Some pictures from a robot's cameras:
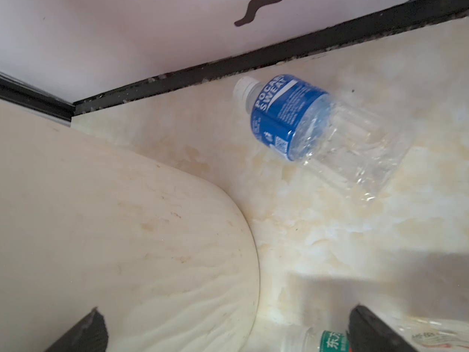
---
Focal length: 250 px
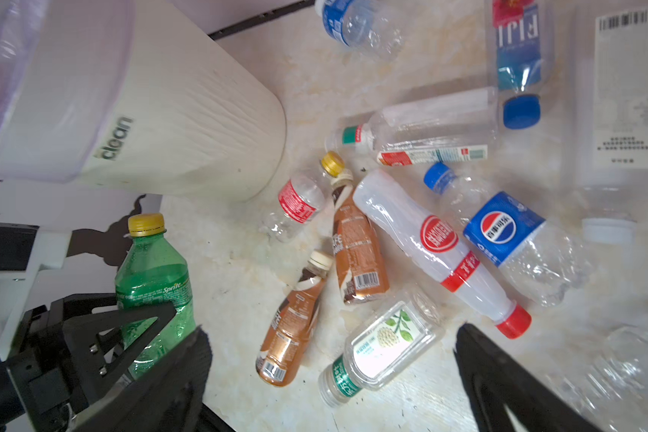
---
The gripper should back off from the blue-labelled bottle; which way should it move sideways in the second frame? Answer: Left
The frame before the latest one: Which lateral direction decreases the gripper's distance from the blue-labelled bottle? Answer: Right
